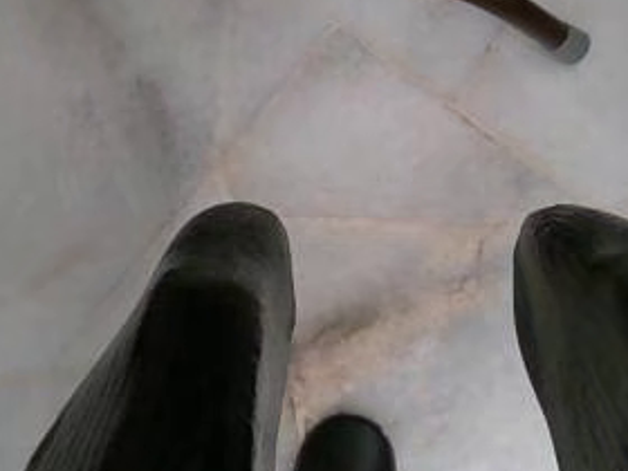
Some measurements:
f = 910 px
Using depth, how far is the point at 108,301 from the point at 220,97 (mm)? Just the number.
181
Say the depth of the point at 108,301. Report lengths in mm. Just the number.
691
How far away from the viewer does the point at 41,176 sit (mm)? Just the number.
710
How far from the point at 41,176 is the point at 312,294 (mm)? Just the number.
236
